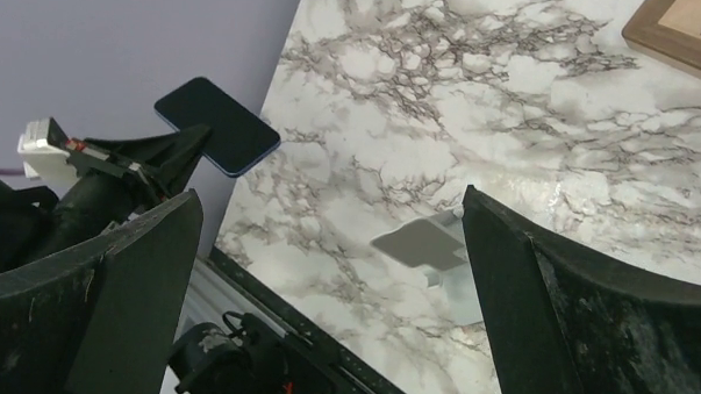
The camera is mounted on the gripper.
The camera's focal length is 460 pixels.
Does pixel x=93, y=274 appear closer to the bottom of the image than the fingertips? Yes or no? Yes.
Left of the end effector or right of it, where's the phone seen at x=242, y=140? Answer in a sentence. To line up with the phone seen at x=242, y=140, the gripper must shift left.
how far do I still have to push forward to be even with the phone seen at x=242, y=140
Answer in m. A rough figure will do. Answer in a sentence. The remaining forward travel before the fingers are even with the phone seen at x=242, y=140 is 0.23 m.
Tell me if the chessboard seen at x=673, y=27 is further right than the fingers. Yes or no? Yes
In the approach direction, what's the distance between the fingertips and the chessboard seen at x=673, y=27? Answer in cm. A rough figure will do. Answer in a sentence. The axial distance from the jaws to the chessboard seen at x=673, y=27 is 23 cm.
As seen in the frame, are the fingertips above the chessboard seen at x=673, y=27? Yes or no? No.
